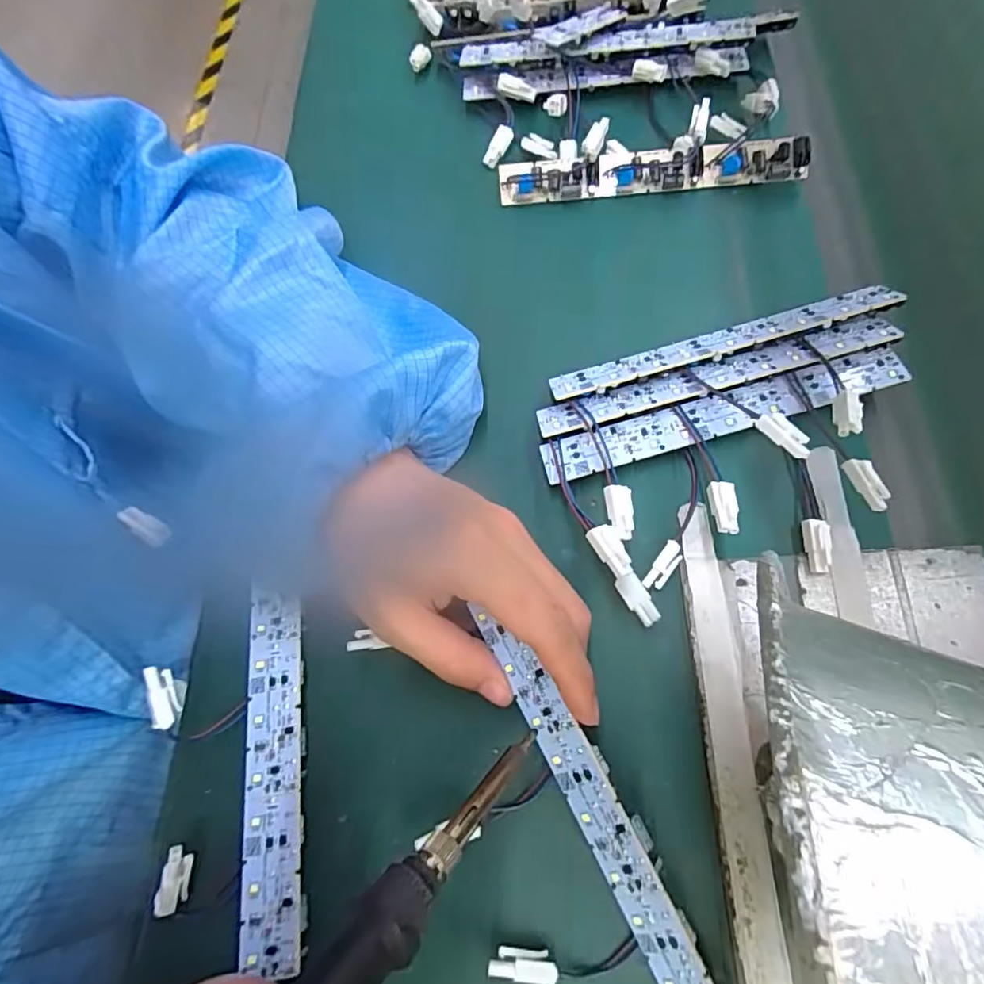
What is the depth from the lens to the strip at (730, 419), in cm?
28.0
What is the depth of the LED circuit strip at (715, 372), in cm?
28.5
